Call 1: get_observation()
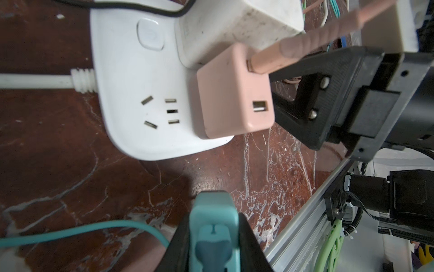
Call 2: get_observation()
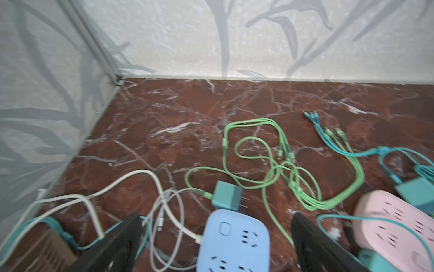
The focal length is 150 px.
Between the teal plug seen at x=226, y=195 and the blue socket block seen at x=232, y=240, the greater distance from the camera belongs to the teal plug.
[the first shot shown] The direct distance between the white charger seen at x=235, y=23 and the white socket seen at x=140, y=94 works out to 6.1 centimeters.
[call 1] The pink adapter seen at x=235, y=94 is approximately 4.0 centimeters in width.
